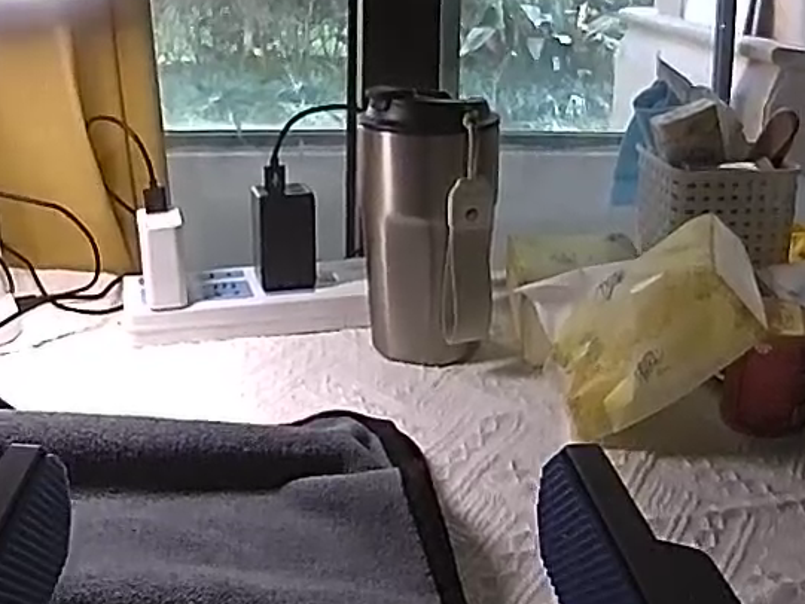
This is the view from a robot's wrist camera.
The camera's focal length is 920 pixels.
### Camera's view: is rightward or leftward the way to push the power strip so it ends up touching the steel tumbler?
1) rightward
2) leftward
1

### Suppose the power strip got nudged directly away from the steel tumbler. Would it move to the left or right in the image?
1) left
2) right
1

